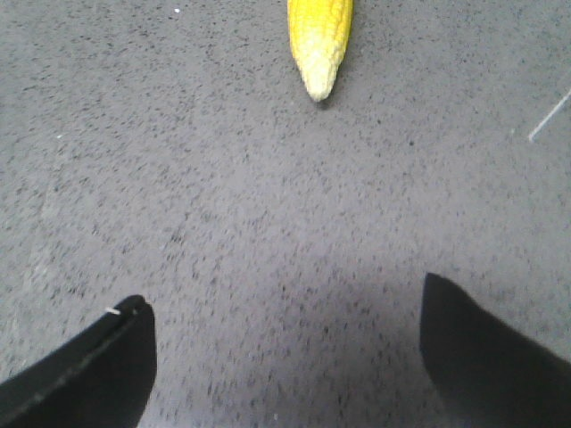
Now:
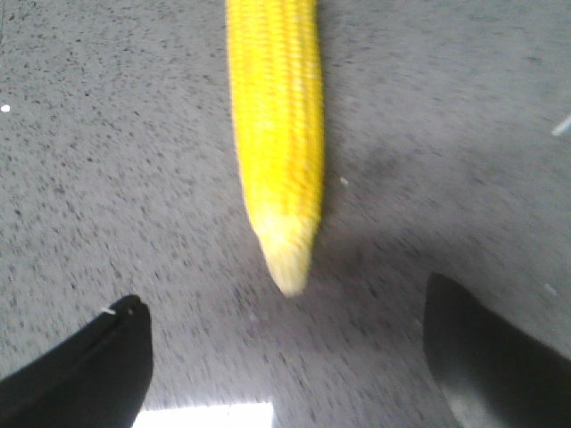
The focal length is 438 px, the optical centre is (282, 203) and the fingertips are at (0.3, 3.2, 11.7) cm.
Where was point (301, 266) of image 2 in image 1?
[329, 76]
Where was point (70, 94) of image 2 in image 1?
out of view
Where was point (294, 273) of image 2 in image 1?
[325, 80]
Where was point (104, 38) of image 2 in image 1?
out of view
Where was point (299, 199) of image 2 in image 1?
[334, 27]
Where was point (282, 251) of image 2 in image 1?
[318, 63]
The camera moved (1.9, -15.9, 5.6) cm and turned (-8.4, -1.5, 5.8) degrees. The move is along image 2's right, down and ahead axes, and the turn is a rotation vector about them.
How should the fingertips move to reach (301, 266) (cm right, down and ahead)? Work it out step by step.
Match in image 1: (329, 76)
Lens distortion: small
With the camera's turn undone = (329, 76) rotated by (8.4, 1.5, -5.8) degrees = (326, -3)
Shift in y = -3 - 266 = -269 px
Pixels from centre = -3 - 203 = -206 px
Depth = (focal length * move down - pixels from centre * move ahead) / shift = (438 * (-15.9) - (-206) * 5.6) / (-269) = (-6964.2 - (-1153.6)) / (-269) = -5810.6 / (-269) = 21.6 cm
Right of the camera = (x - centre x) * depth / focal length = (301 - 282) * 21.6 / 438 = 0.9 cm
Down from the camera = (y - centre y) * depth / focal length = (266 - 203) * 21.6 / 438 = 3.1 cm
Offset = (right, down, depth) - fingertips = (0.9, 3.1, 21.6) - (0.3, 3.2, 11.7) = (0.6, -0.1, 9.9) cm
If I closed now, would that point be between the fingertips? no
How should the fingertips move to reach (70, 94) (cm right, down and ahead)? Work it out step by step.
Match in image 1: out of view, so can't triangulate
Depth by eye: about 27.2 cm
Right of the camera: about -13.0 cm
Down from the camera: about -6.7 cm
Offset = (right, down, depth) - fingertips = (-13.0, -6.7, 27.2) - (0.3, 3.2, 11.7) = (-13.3, -9.9, 15.5) cm
If I closed now, would that point be between the fingertips? no
